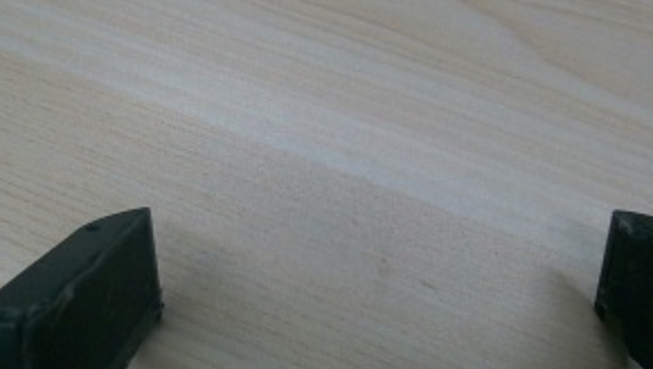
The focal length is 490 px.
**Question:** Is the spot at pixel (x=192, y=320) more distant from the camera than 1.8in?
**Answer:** Yes

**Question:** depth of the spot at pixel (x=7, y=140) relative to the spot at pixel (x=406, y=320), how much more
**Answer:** Around 0.9in

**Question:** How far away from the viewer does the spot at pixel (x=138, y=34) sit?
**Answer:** Around 5.4in

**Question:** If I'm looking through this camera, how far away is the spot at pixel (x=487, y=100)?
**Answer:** Around 4.9in

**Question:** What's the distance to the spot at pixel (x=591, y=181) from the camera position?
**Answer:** Around 4.5in

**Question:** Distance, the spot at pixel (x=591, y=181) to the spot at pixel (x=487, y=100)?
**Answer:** Around 1.2in

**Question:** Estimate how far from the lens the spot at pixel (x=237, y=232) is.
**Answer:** Around 4.2in

